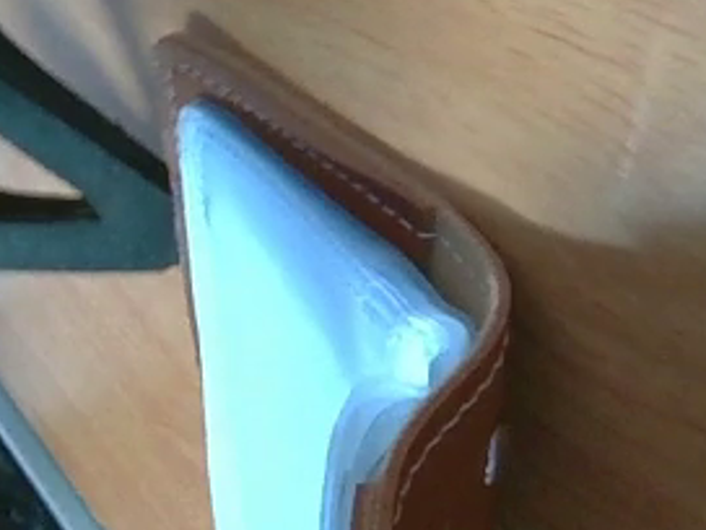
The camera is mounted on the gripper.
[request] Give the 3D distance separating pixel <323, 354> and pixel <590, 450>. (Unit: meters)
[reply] 0.034 meters
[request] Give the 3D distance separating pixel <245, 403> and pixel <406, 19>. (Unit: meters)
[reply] 0.068 meters
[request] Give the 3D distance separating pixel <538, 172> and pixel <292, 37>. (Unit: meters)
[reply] 0.042 meters
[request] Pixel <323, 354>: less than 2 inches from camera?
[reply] No
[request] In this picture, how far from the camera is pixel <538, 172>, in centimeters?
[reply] 9.5 centimeters
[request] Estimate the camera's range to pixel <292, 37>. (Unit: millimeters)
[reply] 123 millimeters
